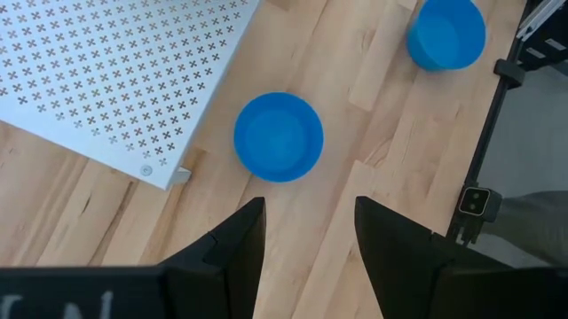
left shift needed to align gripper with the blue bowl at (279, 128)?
yes

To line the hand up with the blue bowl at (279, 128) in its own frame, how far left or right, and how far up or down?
You'd move 2.2 cm to the left and 4.3 cm down.

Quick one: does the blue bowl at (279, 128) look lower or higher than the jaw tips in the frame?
The blue bowl at (279, 128) is higher in the frame.

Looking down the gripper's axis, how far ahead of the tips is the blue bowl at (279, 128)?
Estimated 31.8 cm.

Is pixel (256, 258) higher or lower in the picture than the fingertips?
In the picture, pixel (256, 258) appears lower than the fingertips.

